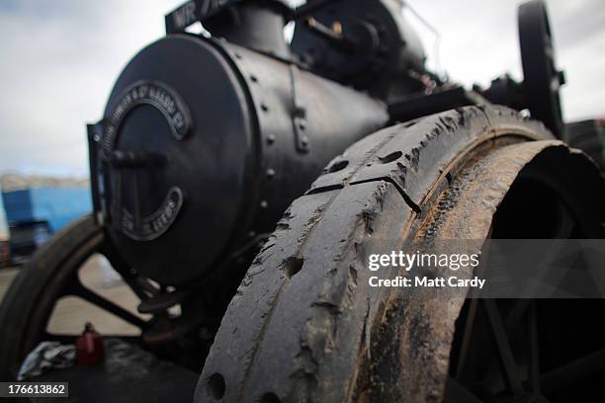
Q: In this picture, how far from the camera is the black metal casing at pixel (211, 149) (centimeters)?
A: approx. 190.9 cm
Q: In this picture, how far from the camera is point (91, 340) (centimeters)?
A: approx. 209.7 cm
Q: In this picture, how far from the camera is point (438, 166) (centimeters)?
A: approx. 134.3 cm
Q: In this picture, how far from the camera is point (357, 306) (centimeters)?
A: approx. 107.8 cm
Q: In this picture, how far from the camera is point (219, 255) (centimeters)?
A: approx. 190.7 cm
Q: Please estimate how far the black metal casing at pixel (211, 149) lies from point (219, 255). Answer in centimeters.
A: approx. 39.0 cm
